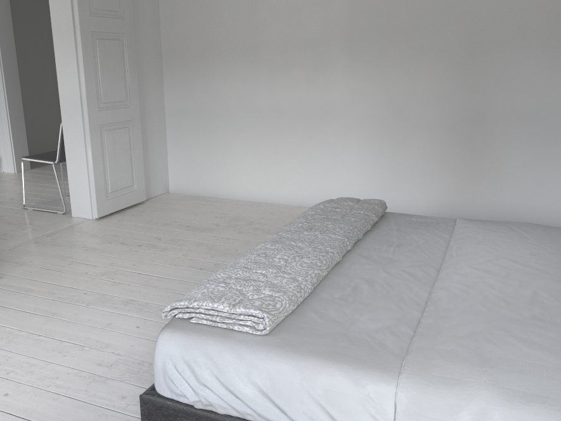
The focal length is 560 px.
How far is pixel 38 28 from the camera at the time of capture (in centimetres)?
773

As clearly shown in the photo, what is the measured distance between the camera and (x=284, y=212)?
4863 mm

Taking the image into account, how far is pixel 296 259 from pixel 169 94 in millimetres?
3834

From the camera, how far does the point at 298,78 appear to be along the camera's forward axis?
485cm

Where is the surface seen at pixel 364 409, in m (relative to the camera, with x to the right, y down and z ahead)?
(0.21, 0.49, 1.38)

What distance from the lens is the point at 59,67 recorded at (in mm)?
4410

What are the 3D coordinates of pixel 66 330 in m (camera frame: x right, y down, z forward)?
(-1.05, 0.59, 2.74)

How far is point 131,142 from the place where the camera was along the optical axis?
4.94 meters

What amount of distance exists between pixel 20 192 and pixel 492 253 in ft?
16.3

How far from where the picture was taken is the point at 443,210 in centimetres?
463

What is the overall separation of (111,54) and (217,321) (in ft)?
11.7

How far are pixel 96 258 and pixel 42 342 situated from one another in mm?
1172

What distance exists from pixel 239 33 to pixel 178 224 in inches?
70.5

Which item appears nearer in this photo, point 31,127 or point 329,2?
point 329,2

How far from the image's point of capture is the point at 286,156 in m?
5.07

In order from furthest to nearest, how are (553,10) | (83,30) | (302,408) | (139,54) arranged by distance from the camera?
(139,54), (83,30), (553,10), (302,408)

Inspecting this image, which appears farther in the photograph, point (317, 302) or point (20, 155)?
point (20, 155)

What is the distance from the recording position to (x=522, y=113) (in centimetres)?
423

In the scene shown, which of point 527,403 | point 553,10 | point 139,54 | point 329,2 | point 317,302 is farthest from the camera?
point 139,54

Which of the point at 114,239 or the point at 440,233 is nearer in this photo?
the point at 440,233

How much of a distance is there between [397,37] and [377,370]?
3.59m

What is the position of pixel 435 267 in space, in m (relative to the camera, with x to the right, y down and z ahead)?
(0.56, 0.21, 2.05)

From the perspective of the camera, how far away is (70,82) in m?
4.40
